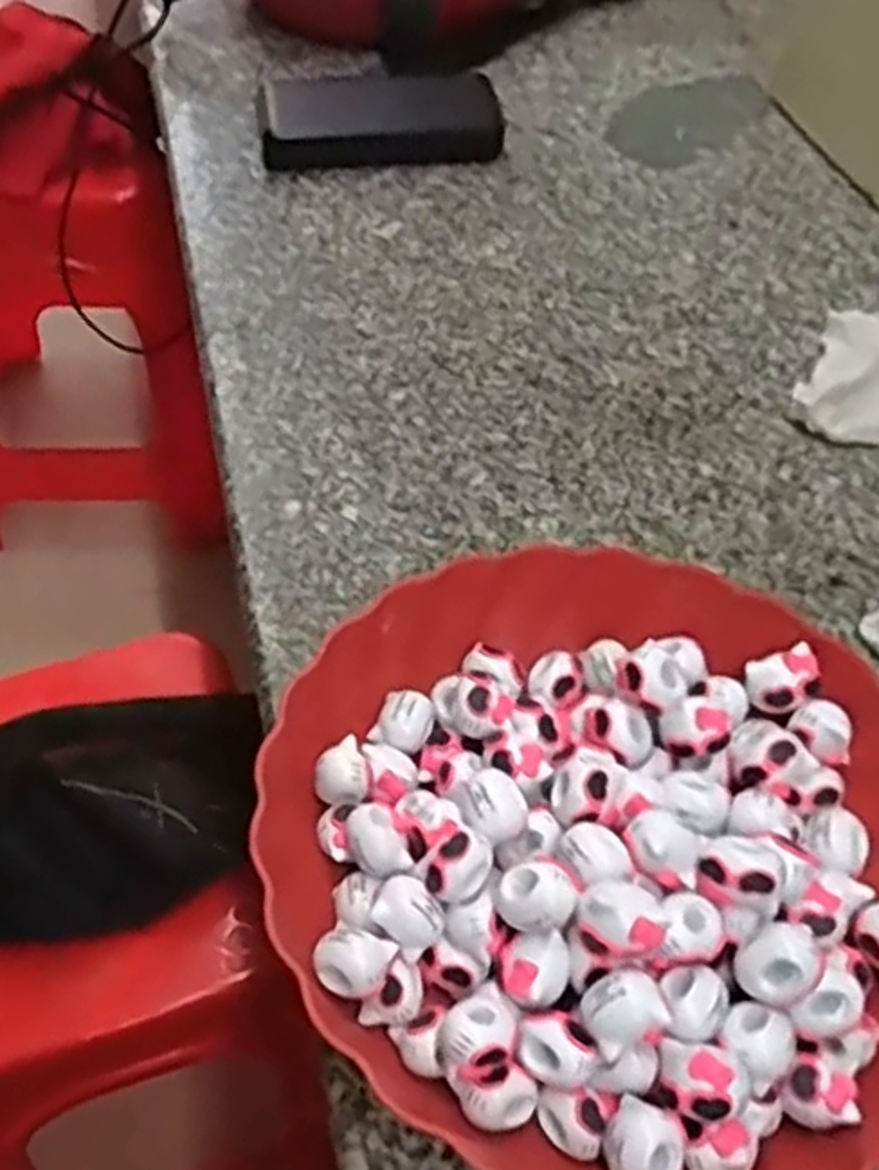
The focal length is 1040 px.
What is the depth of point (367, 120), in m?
0.672
